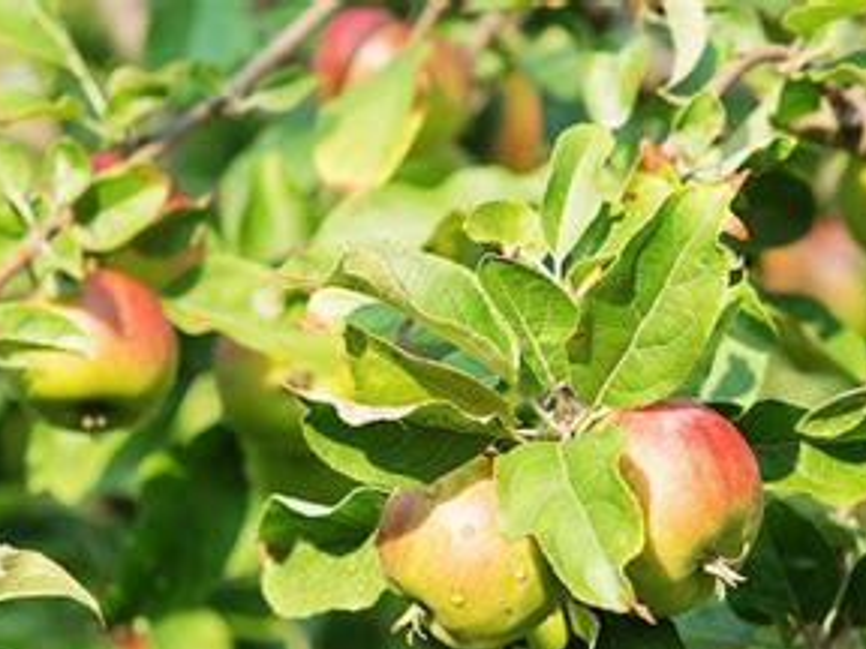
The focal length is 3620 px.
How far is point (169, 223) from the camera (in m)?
1.464
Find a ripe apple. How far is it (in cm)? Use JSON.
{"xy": [687, 500], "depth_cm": 110.0}
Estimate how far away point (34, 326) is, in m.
1.341
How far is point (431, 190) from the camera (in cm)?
147.9
